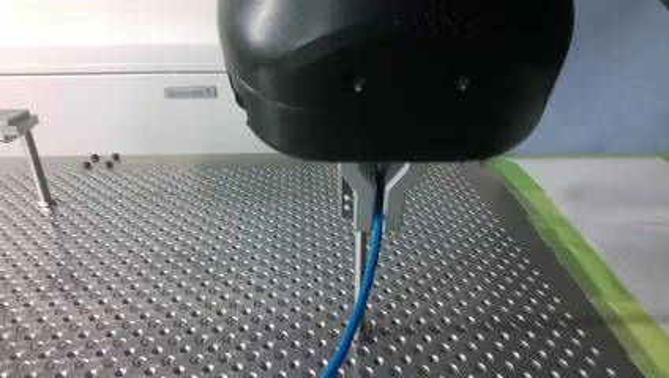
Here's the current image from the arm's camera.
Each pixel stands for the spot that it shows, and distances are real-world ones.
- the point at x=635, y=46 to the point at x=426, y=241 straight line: 775 mm
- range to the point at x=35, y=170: 536 mm
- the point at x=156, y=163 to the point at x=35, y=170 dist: 165 mm
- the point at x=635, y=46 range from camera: 963 mm
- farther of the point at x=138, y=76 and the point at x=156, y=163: The point at x=138, y=76
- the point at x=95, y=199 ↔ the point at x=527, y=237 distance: 495 mm
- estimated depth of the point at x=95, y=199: 574 mm
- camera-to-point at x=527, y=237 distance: 504 mm
